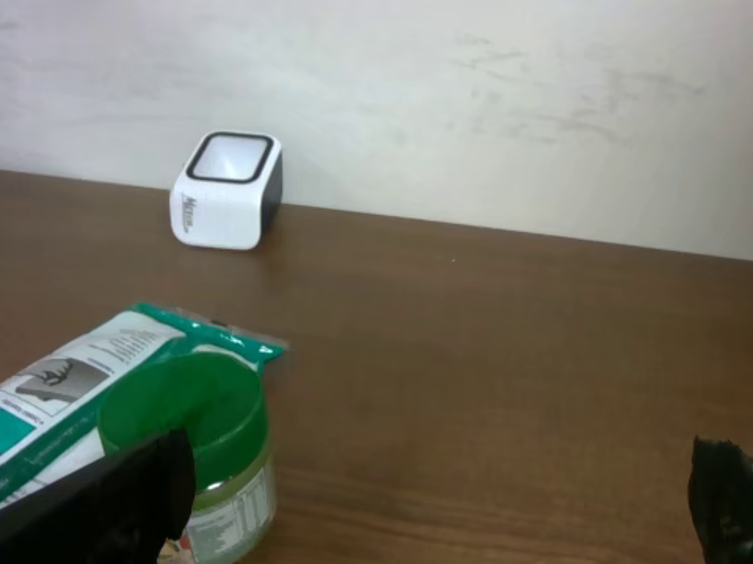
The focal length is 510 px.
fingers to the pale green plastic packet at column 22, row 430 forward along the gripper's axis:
5.6 inches
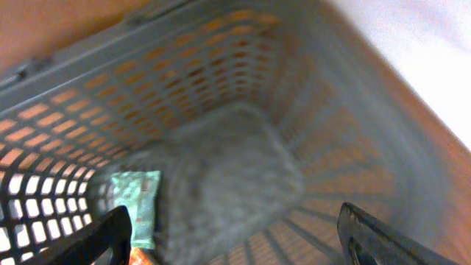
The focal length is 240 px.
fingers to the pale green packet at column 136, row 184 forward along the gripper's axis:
10.7 inches
